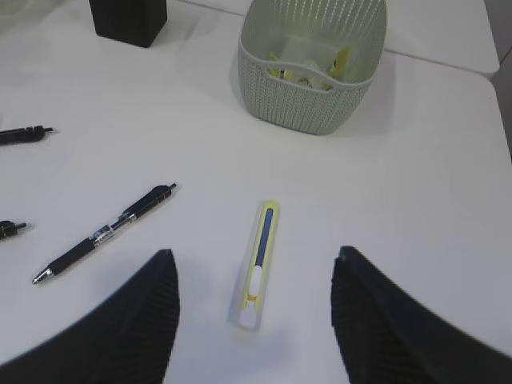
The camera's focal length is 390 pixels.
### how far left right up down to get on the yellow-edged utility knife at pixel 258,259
right: 0.7 centimetres, then down: 14.3 centimetres

